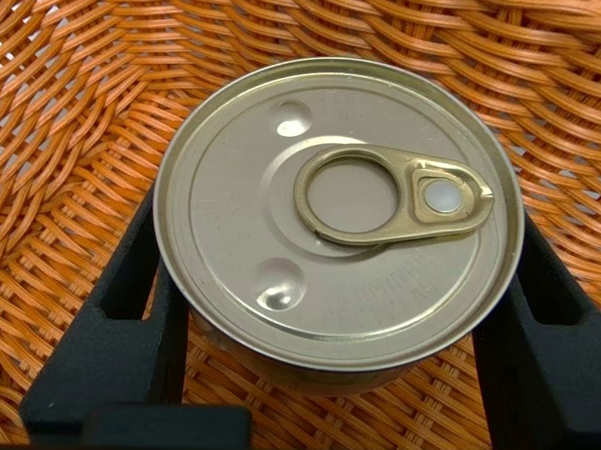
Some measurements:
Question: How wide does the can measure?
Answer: approx. 6.5 centimeters

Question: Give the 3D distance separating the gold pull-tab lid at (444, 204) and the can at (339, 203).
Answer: approx. 1.9 centimeters

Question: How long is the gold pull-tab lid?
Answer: approx. 3.6 centimeters

